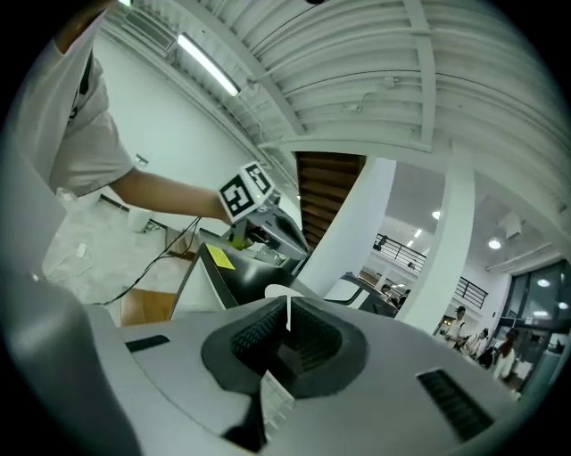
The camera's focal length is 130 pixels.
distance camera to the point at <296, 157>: 230.5 centimetres
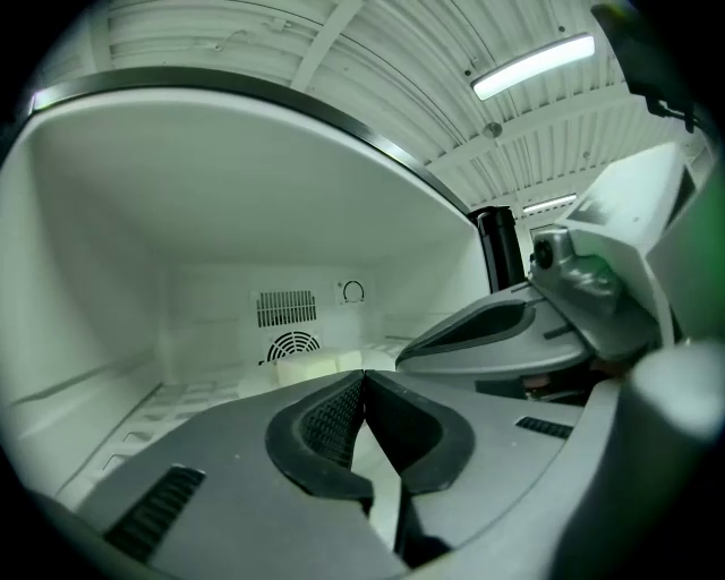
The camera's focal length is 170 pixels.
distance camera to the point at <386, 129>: 144.2 centimetres
